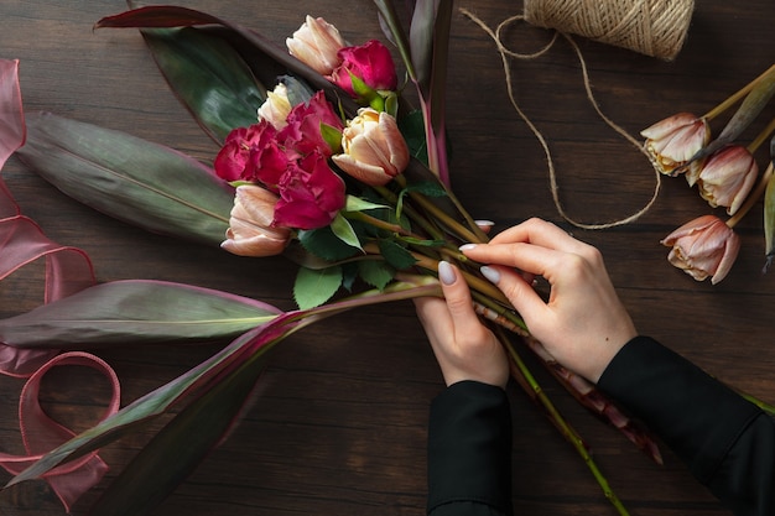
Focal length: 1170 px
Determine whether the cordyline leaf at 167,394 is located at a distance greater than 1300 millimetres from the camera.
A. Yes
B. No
B
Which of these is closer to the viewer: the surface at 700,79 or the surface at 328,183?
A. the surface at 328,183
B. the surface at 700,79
A
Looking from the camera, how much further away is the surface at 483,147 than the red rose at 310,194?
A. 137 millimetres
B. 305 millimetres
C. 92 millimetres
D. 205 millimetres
D
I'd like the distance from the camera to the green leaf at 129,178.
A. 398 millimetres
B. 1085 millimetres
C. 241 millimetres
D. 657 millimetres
B
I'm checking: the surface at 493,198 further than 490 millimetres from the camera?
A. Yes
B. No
A
